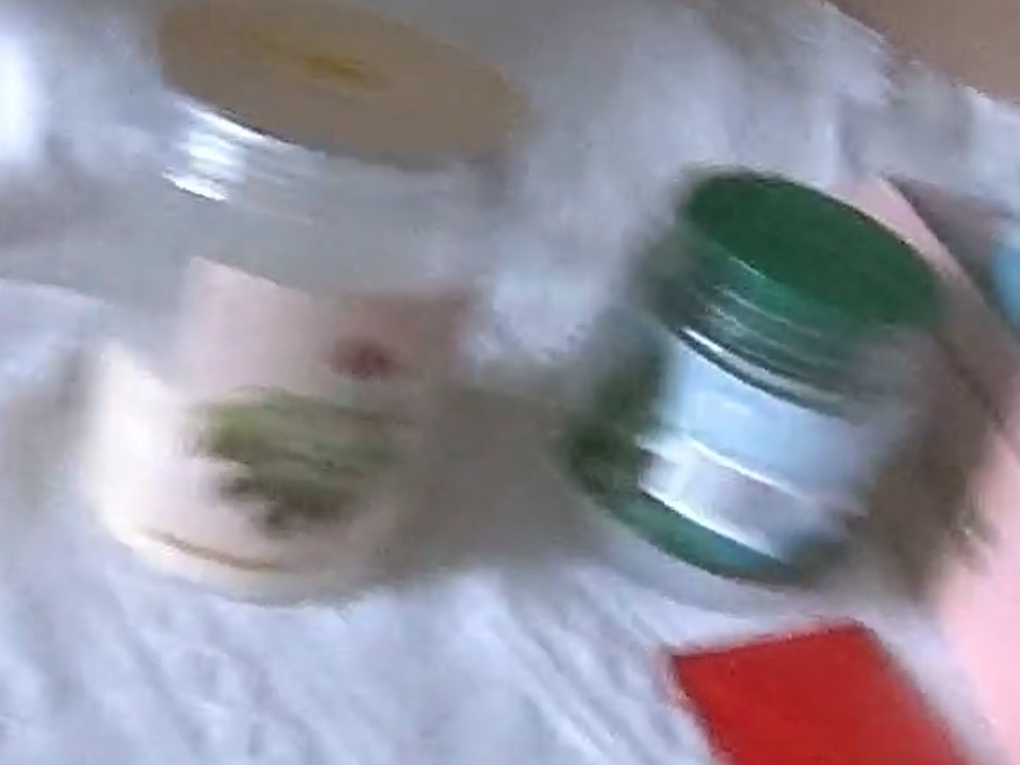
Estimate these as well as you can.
- If you kept only the pixel columns with index below width / 2, would the green-lidded jar still be visible?
(A) no
(B) yes
- A
- Is the right half of the image free of the green-lidded jar?
(A) yes
(B) no
- B
